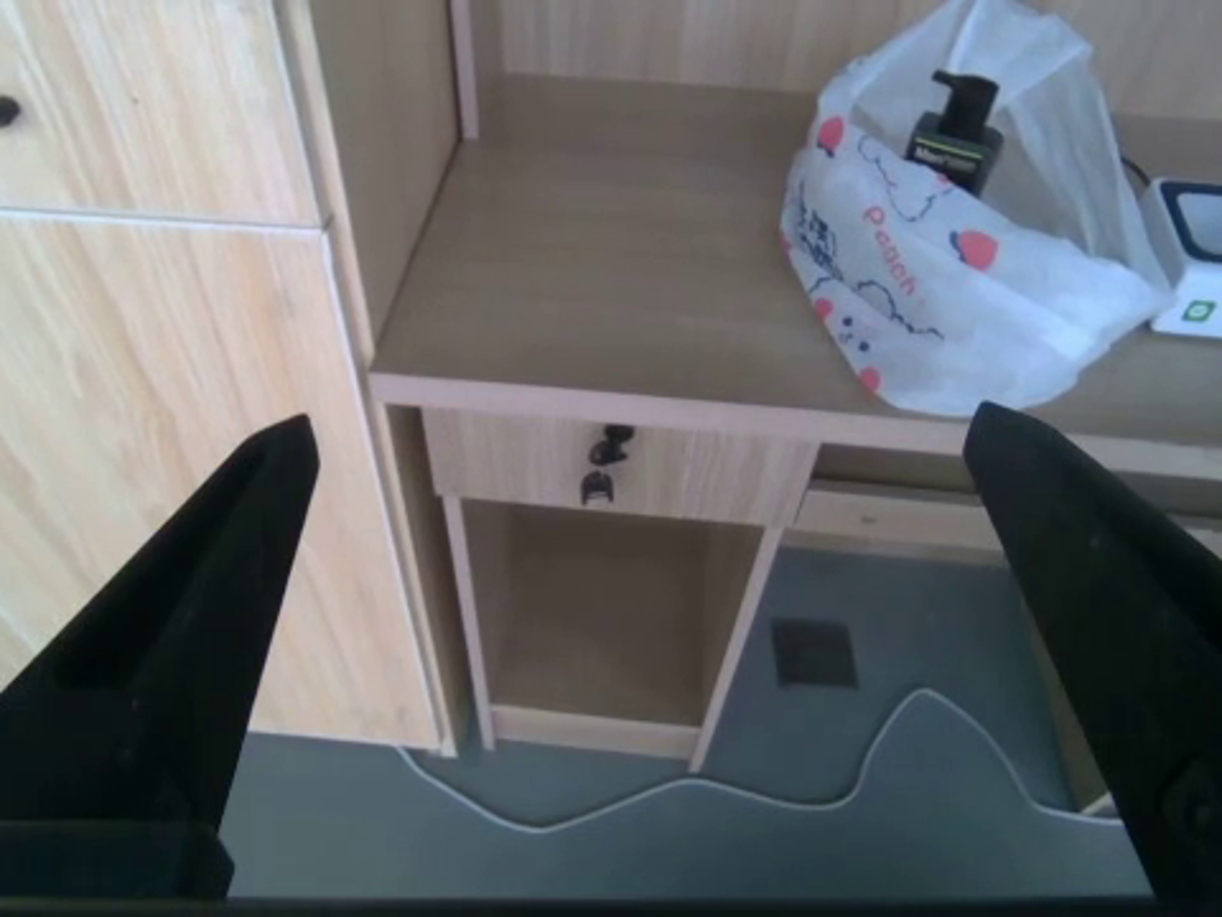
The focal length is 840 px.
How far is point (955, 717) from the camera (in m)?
1.048
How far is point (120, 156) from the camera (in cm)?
44.2
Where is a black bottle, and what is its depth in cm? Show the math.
Pixel: (953, 143)
Opposite edges: (923, 116), (1002, 144)
Apparent span = √((1002 − 923)² + (144 − 116)²) = 84 px
Physical span ≈ 5.7 cm
Distance from the camera = focal length × physical span / apparent span = 840 × 5.7 / 84 = 57.0 cm
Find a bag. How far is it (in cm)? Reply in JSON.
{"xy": [976, 291], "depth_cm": 49.0}
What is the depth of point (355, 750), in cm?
101.3
